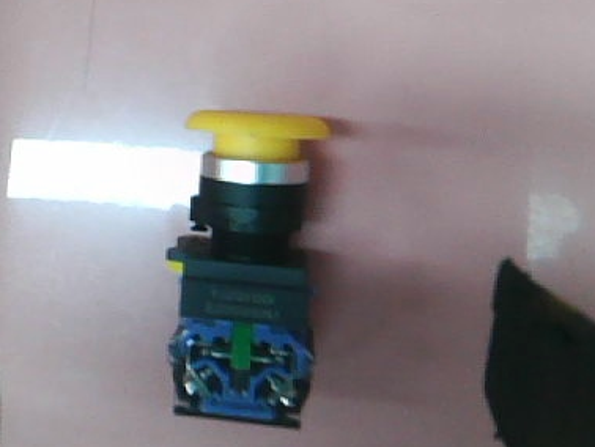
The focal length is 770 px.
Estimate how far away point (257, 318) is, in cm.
19.2
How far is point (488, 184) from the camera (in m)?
0.223
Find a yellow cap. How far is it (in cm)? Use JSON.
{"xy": [262, 137], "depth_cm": 19.4}
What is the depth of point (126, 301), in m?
0.229
